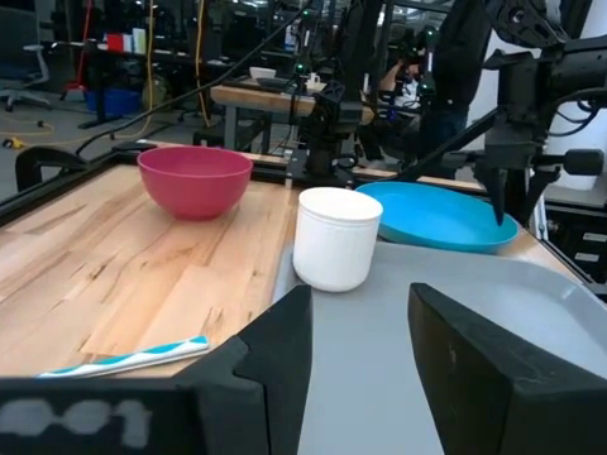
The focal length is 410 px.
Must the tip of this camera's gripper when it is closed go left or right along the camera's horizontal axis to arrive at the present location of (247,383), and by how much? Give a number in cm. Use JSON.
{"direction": "left", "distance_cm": 2.5}

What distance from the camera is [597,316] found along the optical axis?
0.422m

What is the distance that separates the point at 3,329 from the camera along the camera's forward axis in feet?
1.101

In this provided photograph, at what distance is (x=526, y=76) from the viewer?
0.473 m

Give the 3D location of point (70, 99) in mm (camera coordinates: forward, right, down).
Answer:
(4942, -2726, -1503)

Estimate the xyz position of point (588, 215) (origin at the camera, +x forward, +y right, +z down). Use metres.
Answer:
(0.725, 0.530, -0.022)

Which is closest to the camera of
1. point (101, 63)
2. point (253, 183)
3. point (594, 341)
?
point (594, 341)

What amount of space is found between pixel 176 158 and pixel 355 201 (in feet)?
1.032

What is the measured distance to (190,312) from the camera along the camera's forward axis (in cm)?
37.7

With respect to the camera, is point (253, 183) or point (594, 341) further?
point (253, 183)

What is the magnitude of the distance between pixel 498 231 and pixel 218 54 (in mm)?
3645

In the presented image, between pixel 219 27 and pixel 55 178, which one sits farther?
pixel 219 27

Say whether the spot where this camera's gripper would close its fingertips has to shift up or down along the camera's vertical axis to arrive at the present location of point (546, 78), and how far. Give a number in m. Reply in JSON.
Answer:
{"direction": "up", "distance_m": 0.197}

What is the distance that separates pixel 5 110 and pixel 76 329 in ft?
17.922

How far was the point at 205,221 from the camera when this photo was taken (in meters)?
0.562

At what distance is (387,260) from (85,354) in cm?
33.4

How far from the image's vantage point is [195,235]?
0.523 meters

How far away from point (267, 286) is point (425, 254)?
0.207 metres

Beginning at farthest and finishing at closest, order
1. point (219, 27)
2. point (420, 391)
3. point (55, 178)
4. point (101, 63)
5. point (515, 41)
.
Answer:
point (101, 63) > point (219, 27) > point (55, 178) > point (515, 41) > point (420, 391)

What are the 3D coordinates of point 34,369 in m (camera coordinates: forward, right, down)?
(0.300, -0.191, 0.102)

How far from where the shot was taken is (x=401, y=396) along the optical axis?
0.307 metres

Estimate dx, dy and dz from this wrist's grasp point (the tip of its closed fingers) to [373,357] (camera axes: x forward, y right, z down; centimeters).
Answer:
(23.7, 4.3, 9.1)

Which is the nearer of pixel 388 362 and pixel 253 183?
pixel 388 362

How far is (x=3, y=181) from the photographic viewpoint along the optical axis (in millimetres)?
2977

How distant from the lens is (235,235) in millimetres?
534

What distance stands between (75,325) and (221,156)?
0.347 m

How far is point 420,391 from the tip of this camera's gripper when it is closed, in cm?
24.3
